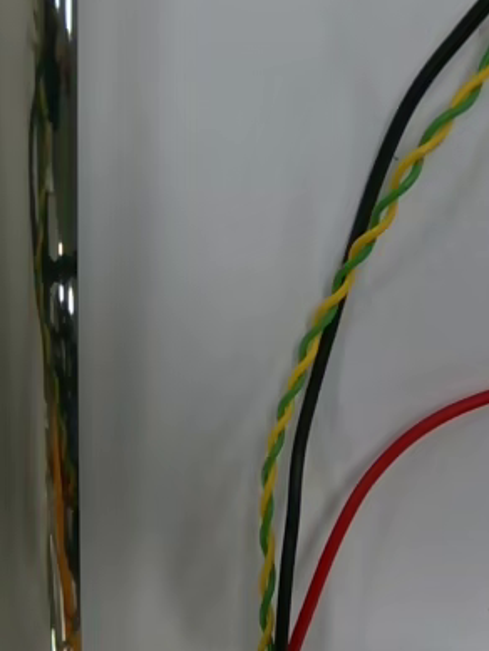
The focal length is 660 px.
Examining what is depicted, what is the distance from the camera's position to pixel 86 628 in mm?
109

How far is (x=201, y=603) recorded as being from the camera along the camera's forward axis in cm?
10.5

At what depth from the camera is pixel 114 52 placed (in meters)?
0.09

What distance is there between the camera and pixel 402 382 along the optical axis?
9.4 cm

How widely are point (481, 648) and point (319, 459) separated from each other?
43mm

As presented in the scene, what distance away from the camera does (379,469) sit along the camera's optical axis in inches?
3.81

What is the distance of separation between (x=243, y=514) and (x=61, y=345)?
1.47 inches

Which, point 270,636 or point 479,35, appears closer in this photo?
point 479,35

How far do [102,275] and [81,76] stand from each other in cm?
2.5

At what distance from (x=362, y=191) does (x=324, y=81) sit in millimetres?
14

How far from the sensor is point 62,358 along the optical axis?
97 mm

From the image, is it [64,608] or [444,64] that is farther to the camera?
[64,608]

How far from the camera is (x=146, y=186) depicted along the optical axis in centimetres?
9.2

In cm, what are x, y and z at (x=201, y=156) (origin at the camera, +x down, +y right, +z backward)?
(-2.2, -0.5, -9.0)

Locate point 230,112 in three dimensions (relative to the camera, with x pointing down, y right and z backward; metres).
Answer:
(-0.027, -0.002, -0.089)

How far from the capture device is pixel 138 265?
0.309ft

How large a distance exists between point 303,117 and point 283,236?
15 millimetres

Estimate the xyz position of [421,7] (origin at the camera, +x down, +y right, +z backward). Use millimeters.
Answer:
(-38, 21, -83)

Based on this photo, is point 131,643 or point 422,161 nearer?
point 422,161

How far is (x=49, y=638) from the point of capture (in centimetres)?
10.3

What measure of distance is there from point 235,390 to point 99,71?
1.80 inches
